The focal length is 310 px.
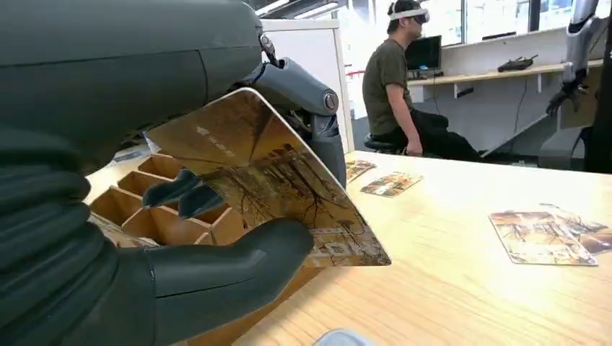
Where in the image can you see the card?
[268, 184]

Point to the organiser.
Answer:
[162,216]

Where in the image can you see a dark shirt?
[393, 79]

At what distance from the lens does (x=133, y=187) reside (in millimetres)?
319
